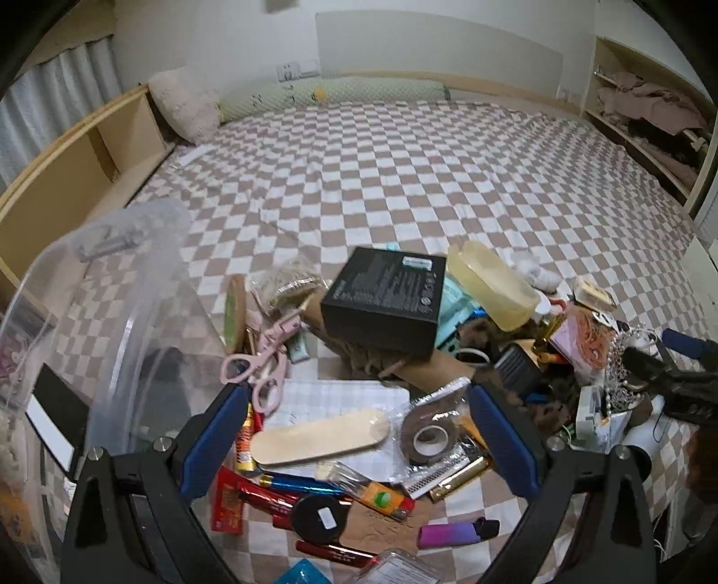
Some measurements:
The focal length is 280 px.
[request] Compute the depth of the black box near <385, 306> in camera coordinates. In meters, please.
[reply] That's 0.218 m.
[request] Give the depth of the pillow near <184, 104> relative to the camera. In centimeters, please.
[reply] Looks like 56.4 cm.
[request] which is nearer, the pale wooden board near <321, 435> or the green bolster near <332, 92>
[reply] Closer: the pale wooden board
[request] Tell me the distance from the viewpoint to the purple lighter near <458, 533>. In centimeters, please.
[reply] That's 16.9 cm.
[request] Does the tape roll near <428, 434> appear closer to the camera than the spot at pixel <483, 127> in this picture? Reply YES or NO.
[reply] YES
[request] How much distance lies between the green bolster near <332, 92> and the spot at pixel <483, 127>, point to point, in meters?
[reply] My estimate is 0.539 m.
